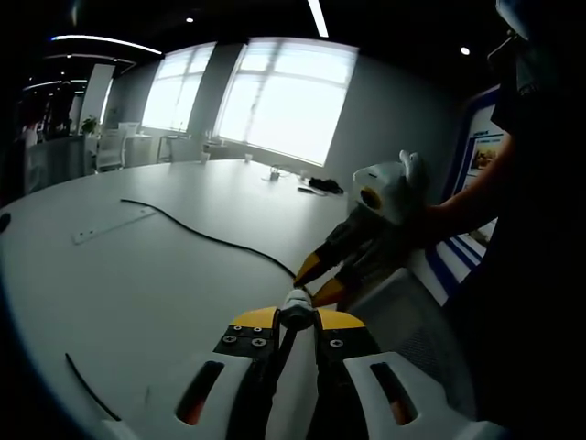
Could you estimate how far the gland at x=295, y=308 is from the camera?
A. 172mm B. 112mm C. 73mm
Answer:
B
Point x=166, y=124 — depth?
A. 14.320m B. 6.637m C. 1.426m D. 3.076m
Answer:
D
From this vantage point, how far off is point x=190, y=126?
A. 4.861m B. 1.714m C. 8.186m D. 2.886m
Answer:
D
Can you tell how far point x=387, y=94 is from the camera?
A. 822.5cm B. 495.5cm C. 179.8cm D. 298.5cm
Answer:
C
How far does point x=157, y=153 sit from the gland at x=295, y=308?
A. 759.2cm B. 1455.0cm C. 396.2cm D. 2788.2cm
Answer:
C
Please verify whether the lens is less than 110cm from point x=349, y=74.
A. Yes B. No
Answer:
B
